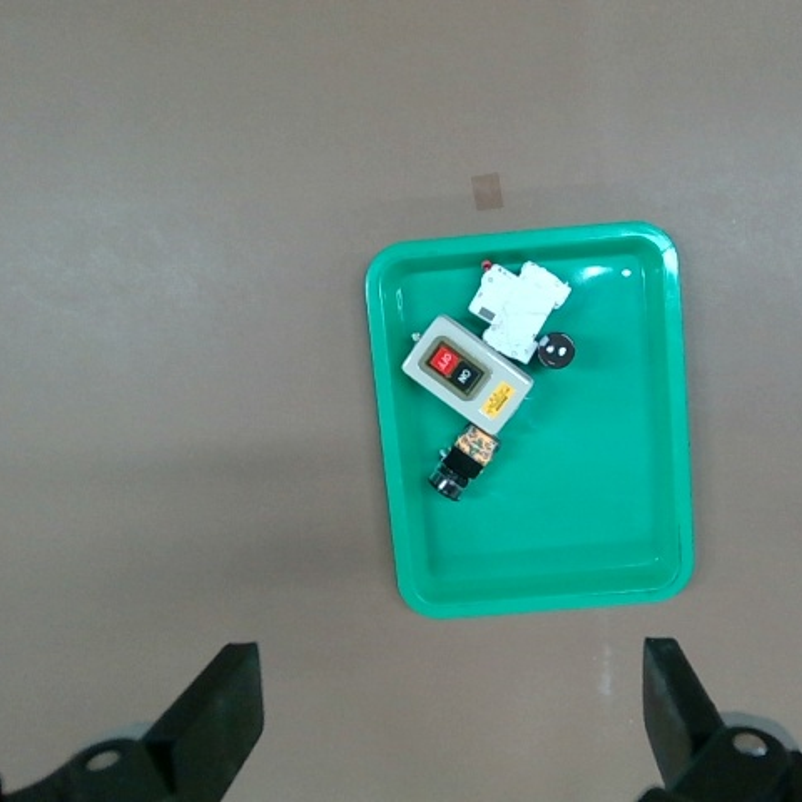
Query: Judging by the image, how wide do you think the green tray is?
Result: 26.4 centimeters.
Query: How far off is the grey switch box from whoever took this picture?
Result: 52.9 centimeters.
